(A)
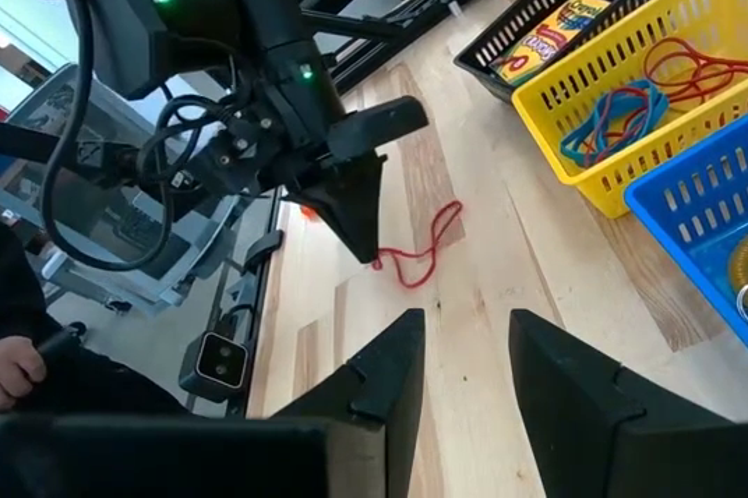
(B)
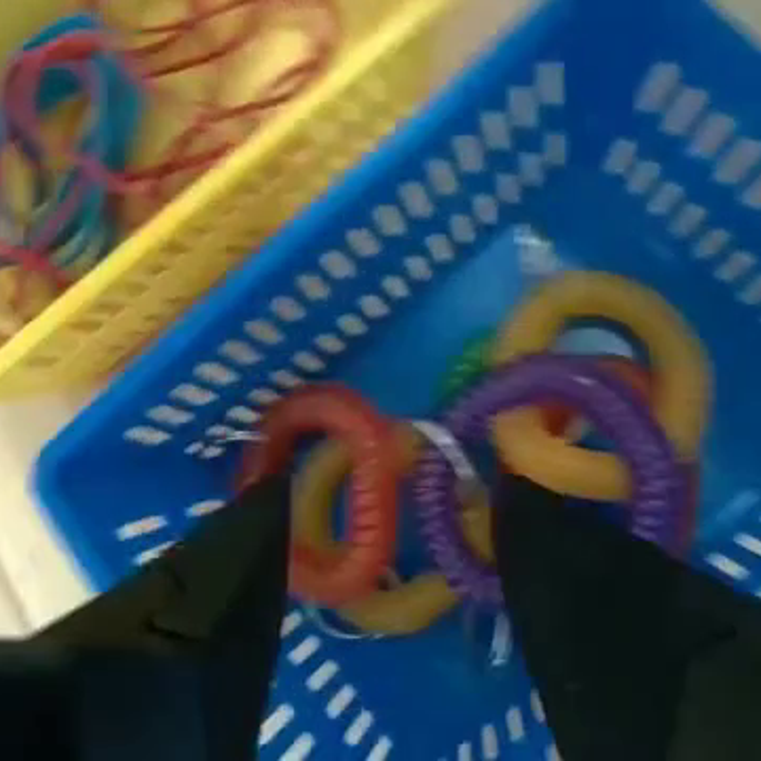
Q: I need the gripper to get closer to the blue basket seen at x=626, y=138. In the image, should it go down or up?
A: up
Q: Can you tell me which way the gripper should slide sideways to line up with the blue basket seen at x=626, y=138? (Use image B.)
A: right
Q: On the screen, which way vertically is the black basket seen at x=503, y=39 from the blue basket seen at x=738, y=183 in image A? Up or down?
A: up
